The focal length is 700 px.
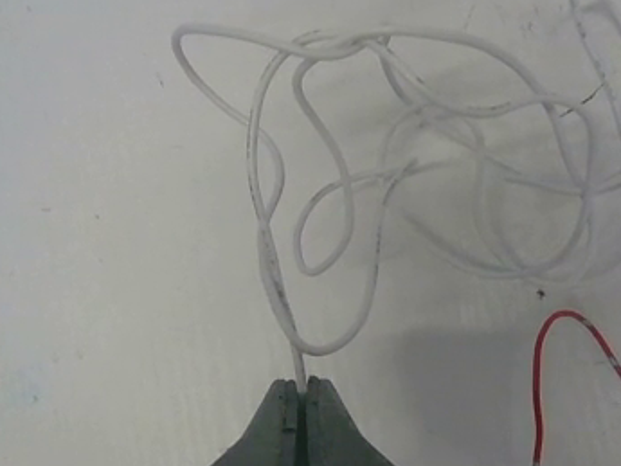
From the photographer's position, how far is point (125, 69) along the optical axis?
0.814 feet

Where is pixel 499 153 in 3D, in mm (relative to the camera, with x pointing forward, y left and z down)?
(192, -51, -21)

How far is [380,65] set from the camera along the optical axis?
0.209 meters

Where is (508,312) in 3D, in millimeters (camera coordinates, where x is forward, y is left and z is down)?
(186, -53, 21)

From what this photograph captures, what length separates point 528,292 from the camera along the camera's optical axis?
0.605 ft

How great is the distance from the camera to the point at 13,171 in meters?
0.266

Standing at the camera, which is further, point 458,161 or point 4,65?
point 4,65

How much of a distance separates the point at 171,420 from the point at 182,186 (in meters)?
0.077

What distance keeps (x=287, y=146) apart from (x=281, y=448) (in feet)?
0.430

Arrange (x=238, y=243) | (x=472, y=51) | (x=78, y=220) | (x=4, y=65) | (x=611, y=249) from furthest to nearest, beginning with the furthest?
(x=4, y=65) → (x=78, y=220) → (x=238, y=243) → (x=472, y=51) → (x=611, y=249)

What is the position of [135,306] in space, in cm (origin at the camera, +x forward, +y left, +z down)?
(23.7, 5.9, 2.5)

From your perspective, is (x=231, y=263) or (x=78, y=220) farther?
(x=78, y=220)

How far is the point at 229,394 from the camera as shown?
219mm

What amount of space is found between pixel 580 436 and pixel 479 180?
72mm

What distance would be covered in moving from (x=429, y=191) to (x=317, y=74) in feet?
0.166

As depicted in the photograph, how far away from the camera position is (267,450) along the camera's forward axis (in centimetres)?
10.0

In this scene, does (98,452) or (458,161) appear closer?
(458,161)

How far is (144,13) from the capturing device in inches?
9.71

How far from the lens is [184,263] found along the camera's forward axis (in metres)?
0.231

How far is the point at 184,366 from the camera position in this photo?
227mm

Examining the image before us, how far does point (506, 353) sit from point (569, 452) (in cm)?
3.0

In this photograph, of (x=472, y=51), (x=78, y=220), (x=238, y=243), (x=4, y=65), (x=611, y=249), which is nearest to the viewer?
(x=611, y=249)
